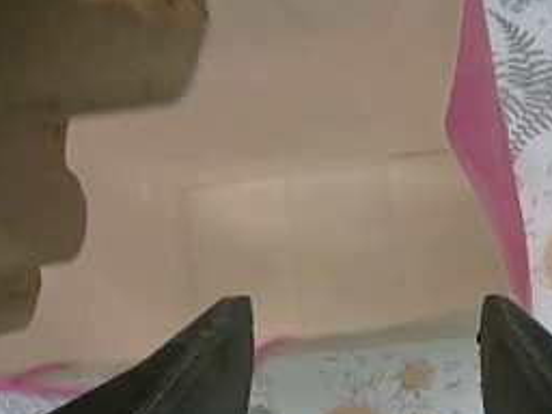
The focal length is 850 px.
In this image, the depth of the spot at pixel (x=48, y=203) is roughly 0.189 metres.
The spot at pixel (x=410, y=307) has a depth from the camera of 0.497 metres.
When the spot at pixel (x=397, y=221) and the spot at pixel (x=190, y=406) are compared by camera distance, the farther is the spot at pixel (x=397, y=221).
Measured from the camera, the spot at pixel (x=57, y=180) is 0.190 metres away.
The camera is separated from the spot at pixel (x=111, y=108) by 0.140 metres.
